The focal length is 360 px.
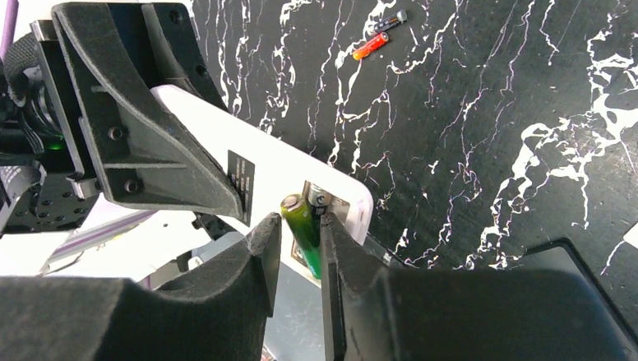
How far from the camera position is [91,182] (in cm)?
18.9

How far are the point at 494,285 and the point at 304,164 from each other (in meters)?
0.112

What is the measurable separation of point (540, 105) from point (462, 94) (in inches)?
2.50

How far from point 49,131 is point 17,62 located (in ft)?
0.149

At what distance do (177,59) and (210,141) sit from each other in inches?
2.32

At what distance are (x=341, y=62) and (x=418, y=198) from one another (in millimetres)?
175

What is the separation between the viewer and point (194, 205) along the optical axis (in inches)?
6.94

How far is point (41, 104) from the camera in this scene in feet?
0.707

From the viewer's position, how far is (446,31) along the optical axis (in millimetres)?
311

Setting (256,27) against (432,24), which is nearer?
(432,24)

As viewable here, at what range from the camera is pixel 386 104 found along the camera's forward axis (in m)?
0.379

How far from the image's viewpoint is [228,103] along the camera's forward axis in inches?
23.98

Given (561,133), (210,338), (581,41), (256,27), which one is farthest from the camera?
(256,27)

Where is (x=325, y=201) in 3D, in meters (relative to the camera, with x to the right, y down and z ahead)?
(0.003, 0.008, 0.141)

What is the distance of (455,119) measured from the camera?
0.330 m

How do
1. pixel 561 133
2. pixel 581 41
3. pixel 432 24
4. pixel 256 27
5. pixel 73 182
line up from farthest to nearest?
pixel 256 27 → pixel 432 24 → pixel 561 133 → pixel 581 41 → pixel 73 182

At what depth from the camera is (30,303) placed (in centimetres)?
3.2

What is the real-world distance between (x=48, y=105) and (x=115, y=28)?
0.083 m

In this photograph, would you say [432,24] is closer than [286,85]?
Yes

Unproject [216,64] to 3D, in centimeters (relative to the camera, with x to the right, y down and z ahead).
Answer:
(-17.4, -19.7, 60.0)

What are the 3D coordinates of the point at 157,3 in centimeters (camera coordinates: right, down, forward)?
(-8.6, -9.4, 18.7)

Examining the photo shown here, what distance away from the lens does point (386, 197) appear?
1.370ft

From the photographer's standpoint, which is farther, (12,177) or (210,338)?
(12,177)
